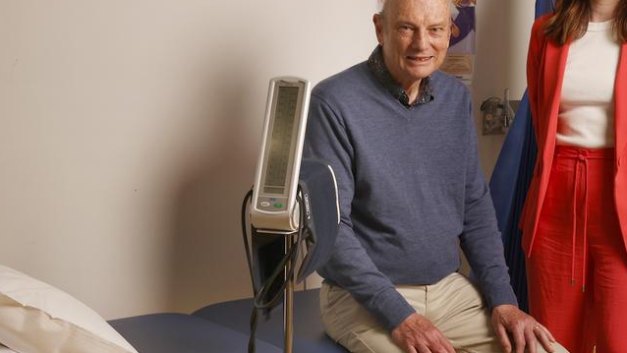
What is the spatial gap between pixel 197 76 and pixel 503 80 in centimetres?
111

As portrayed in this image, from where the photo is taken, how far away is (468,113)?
2.32m

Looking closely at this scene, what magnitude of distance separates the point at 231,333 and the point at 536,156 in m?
1.11

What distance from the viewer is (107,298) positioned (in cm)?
248

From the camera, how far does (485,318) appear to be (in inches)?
88.5

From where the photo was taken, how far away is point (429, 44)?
83.5 inches

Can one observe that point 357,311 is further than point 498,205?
No

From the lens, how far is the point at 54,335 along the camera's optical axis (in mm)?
1712

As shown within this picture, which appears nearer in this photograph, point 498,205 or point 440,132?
point 440,132

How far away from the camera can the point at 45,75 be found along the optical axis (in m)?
2.34

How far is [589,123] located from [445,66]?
750 millimetres

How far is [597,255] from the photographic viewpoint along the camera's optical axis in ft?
7.59

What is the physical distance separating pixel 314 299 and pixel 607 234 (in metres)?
0.80

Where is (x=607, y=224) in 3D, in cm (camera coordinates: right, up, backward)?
(74, -12, -228)

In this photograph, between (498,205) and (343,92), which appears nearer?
(343,92)

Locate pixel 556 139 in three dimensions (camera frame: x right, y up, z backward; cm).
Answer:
(63, 10, -236)

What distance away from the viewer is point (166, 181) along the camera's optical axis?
2.53 meters

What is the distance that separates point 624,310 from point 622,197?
0.96 ft

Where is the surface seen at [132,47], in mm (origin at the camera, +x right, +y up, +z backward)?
(-453, 325, -2442)

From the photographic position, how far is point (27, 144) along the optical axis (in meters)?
2.33

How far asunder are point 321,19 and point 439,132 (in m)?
0.63
